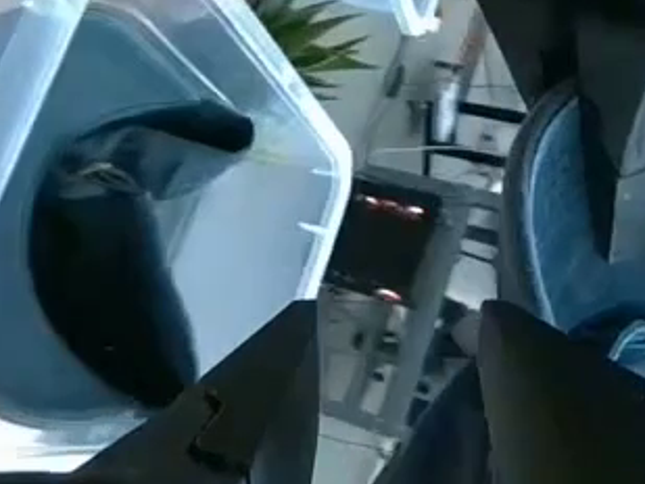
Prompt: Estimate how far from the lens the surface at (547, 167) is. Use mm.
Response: 134 mm

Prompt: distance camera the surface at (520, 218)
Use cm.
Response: 12.9 cm

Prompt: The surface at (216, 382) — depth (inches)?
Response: 3.0 in

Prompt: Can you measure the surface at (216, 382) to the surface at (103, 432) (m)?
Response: 0.221 m

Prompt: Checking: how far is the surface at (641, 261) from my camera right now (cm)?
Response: 17.7 cm

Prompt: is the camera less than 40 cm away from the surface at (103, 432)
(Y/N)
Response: Y

